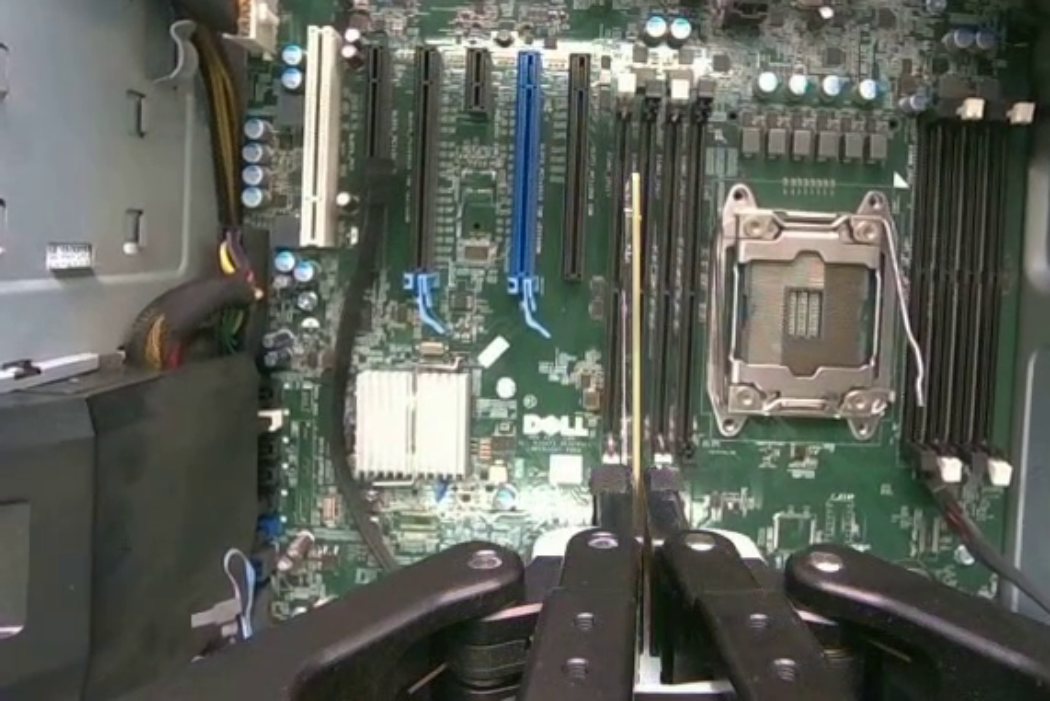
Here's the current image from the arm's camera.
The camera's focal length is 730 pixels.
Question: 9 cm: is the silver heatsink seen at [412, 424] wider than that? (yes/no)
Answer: No.

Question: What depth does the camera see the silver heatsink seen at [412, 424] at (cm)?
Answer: Looks like 29.2 cm.

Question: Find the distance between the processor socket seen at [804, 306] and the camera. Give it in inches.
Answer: It's 11.7 in away.

